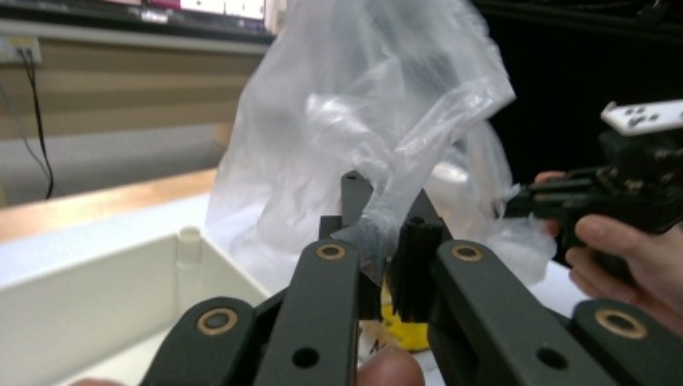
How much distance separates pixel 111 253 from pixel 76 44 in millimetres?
1383

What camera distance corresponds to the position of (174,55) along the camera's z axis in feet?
4.818

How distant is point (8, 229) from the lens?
37.3 cm

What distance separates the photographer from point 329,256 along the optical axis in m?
0.075

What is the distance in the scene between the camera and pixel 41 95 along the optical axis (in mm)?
1214

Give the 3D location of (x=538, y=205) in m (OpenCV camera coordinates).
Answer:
(0.169, 0.010, 0.298)

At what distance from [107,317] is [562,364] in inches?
11.22

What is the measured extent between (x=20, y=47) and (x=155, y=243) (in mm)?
1351

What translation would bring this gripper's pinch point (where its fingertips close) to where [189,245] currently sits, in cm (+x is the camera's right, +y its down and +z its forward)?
(-12.7, 3.3, 15.5)

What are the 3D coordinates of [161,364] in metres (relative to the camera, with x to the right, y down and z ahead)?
(-0.026, 0.025, 0.050)

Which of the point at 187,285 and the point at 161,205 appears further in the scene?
the point at 161,205

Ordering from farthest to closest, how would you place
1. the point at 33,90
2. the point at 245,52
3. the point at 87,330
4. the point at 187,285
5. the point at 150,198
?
the point at 245,52, the point at 33,90, the point at 150,198, the point at 187,285, the point at 87,330

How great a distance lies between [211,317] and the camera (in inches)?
2.37

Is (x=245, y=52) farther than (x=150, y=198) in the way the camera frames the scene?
Yes

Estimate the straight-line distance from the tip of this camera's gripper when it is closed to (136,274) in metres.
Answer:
0.217

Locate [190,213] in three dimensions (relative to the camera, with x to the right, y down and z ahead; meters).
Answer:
(-0.186, 0.024, 0.431)

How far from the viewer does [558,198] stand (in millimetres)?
289

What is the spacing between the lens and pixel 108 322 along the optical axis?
0.811ft

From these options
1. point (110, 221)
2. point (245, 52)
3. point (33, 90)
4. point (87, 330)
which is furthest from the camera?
point (245, 52)

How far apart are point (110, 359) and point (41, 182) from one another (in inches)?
61.01

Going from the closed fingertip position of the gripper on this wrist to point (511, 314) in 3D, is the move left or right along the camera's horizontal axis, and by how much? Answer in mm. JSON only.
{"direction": "right", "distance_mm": 18}

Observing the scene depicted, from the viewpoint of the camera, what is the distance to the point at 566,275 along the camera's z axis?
0.452 m

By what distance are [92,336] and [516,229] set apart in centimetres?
34.4

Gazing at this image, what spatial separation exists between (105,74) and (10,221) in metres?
1.186

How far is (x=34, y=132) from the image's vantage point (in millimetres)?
1243

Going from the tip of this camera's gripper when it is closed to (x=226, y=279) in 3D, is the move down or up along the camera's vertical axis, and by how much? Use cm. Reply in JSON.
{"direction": "down", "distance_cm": 5.6}
